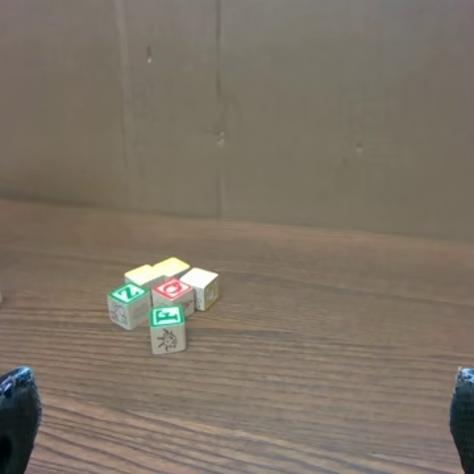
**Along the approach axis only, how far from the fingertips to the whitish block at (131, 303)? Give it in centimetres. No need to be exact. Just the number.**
27

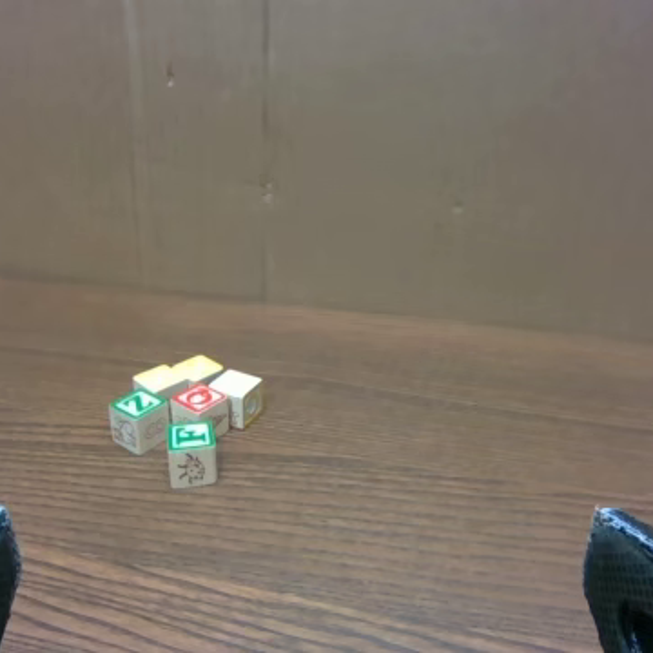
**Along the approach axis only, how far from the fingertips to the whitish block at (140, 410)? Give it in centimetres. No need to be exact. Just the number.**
27

